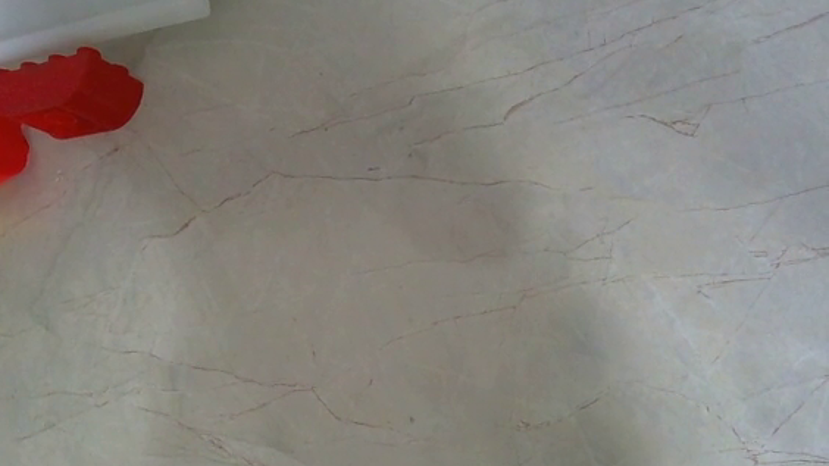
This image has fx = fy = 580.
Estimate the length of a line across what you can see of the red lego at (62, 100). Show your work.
True size ≈ 3.7 cm
Opposite edges: (50, 56), (72, 137)
Size in pixels = √((72 - 50)² + (137 - 56)²) = 84 px
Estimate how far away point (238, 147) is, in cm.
23.6
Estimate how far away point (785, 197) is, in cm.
16.7
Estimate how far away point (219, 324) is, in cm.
23.6
